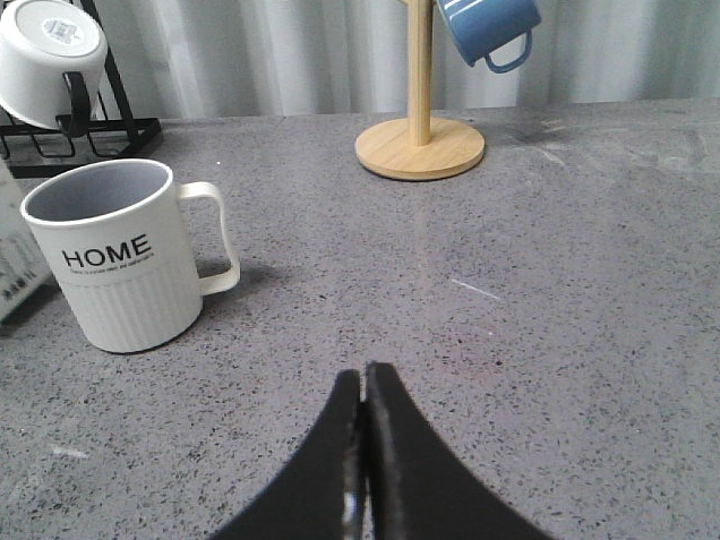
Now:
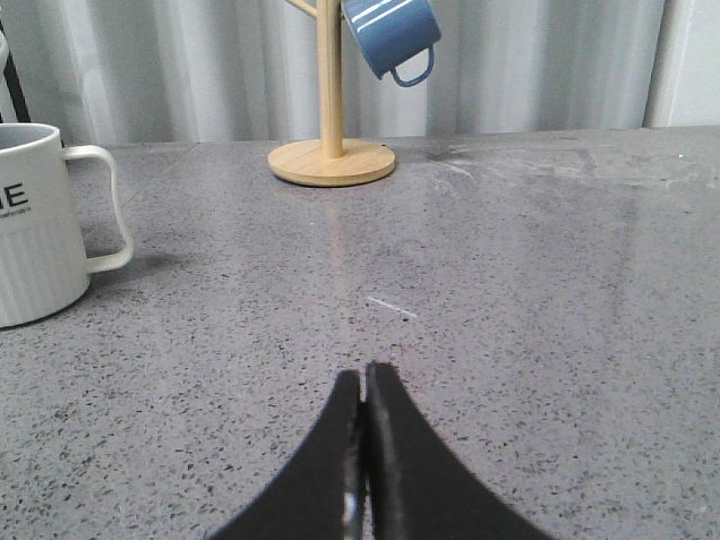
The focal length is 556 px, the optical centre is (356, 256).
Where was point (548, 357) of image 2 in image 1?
[644, 420]
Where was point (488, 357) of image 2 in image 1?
[582, 416]
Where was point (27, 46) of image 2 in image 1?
[118, 20]
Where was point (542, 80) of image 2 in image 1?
[650, 42]
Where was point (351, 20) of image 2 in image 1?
[443, 7]
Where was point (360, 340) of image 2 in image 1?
[455, 385]
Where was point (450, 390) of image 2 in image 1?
[544, 454]
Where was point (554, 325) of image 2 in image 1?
[651, 379]
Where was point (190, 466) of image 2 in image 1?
hidden
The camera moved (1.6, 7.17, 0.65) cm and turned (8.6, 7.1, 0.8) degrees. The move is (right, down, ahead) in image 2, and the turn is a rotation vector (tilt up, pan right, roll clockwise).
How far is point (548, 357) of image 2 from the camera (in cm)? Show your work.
In image 1: (644, 420)
Lens distortion: small
With the camera's turn undone = (644, 420) rotated by (-8.6, -7.1, -0.8) degrees = (577, 500)
Disparity in y = 500 − 357 = 143 px
Pixels from centre = 500 − 256 = 244 px
Depth = (focal length × move down − pixels from centre × move ahead) ÷ disparity = (556 × 7.17 − 244 × 0.65) ÷ 143 = (3986.52 − 158.6) ÷ 143 = 3827.92 ÷ 143 = 26.8 cm
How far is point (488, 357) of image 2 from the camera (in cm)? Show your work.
In image 1: (582, 416)
Lens distortion: small
With the camera's turn undone = (582, 416) rotated by (-8.6, -7.1, -0.8) degrees = (518, 499)
Disparity in y = 499 − 357 = 142 px
Pixels from centre = 499 − 256 = 243 px
Depth = (focal length × move down − pixels from centre × move ahead) ÷ disparity = (556 × 7.17 − 243 × 0.65) ÷ 142 = (3986.52 − 157.95) ÷ 142 = 3828.57 ÷ 142 = 27.0 cm
